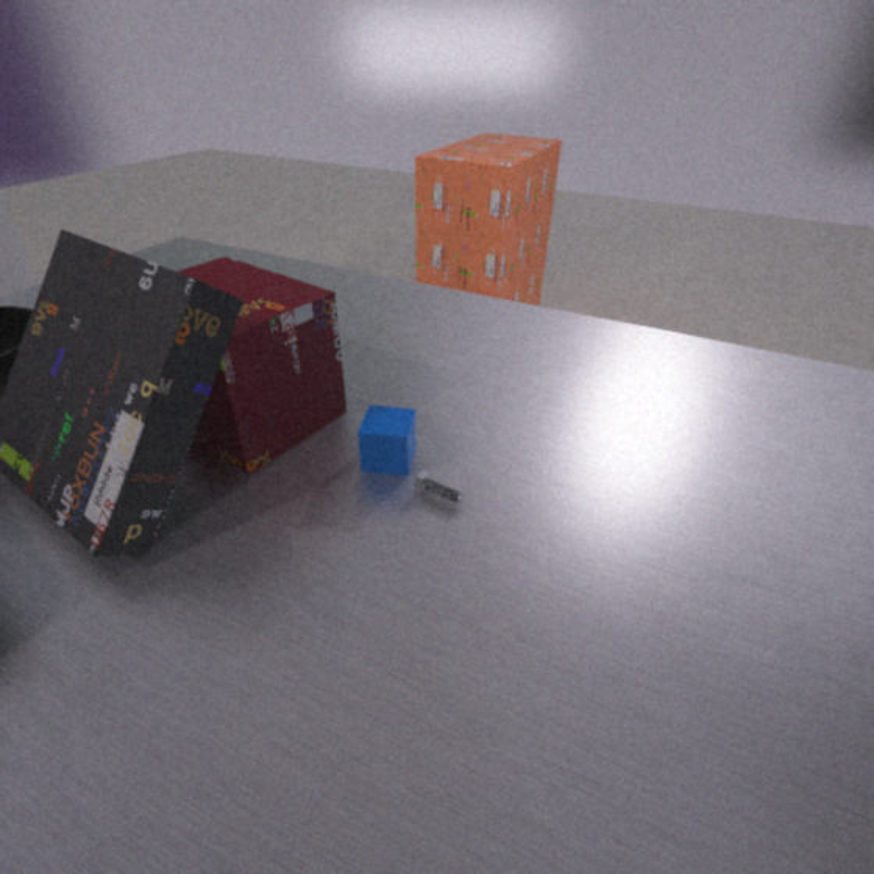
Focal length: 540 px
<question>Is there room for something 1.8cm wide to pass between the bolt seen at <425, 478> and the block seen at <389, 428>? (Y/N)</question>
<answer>N</answer>
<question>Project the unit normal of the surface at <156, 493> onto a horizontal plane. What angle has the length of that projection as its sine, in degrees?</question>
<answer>90</answer>
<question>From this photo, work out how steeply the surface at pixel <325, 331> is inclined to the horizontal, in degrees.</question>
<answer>90</answer>
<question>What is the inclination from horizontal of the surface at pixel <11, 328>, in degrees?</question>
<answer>80</answer>
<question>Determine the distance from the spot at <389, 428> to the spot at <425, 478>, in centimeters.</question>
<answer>3.1</answer>
